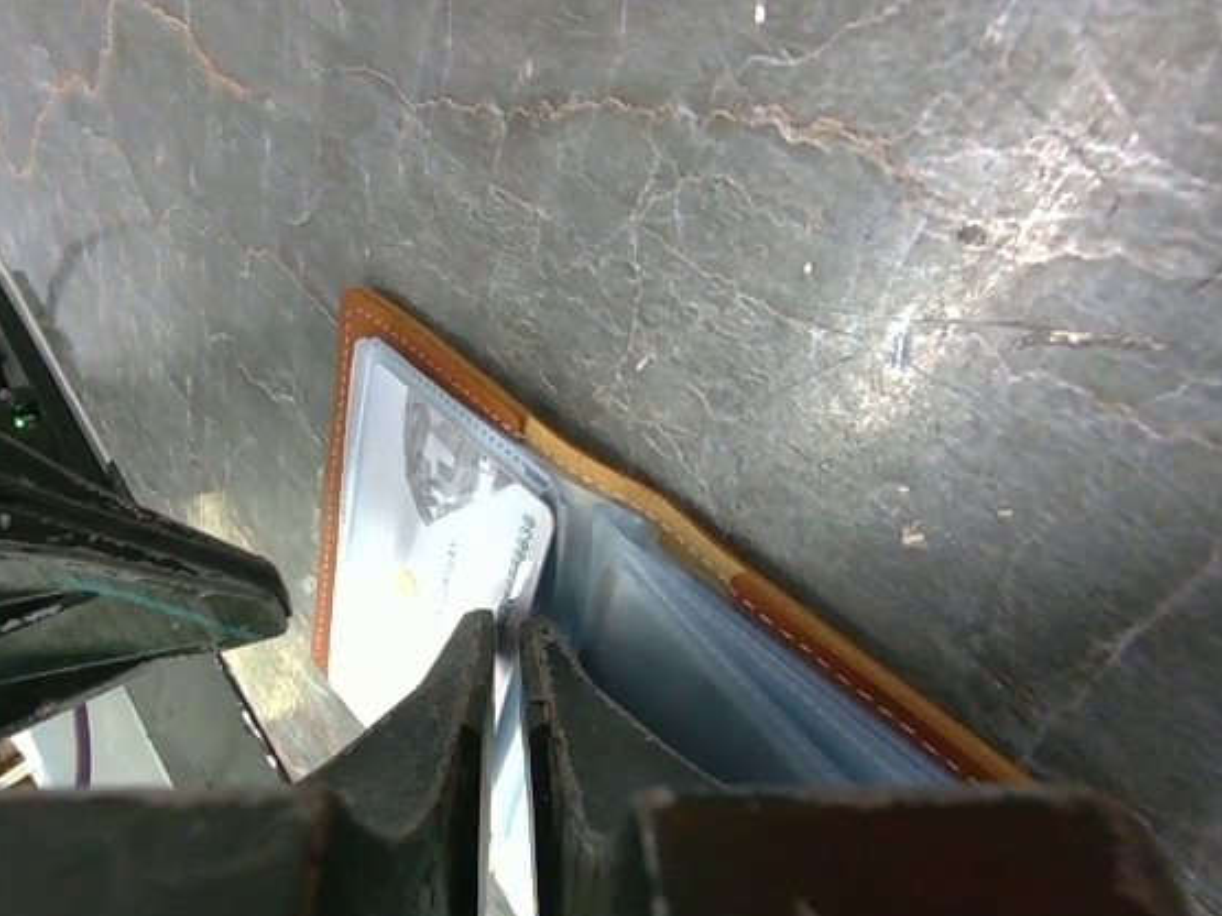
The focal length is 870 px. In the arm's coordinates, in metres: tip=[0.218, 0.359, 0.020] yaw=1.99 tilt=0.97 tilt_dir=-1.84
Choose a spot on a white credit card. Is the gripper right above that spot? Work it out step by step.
White credit card: pixel (445, 527)
Going straight down, the gripper lands at: (547, 614)
Gap right in the picture ≈ -0.022 m
Gap up in the picture ≈ 0.013 m
Picture right, in the arm's axes = (cos(yaw), sin(yaw)) = (cos(1.99), sin(1.99)) = (-0.407, 0.913)
Picture up, in the arm's axes = (-sin(yaw), cos(yaw)) = (-0.913, -0.407)
Move = gap right * picture right + gap up * picture up = -0.022 * (-0.407, 0.913) + 0.013 * (-0.913, -0.407) = (-0.003, -0.025) m
New position = tip + move = (0.218, 0.359) + (-0.003, -0.025) = (0.215, 0.334) m
Distance to move = sqrt((-0.003)^2 + (-0.025)^2) = 0.025 m
Lined up (within 0.02 m)? 0.025 >= 0.02, so no
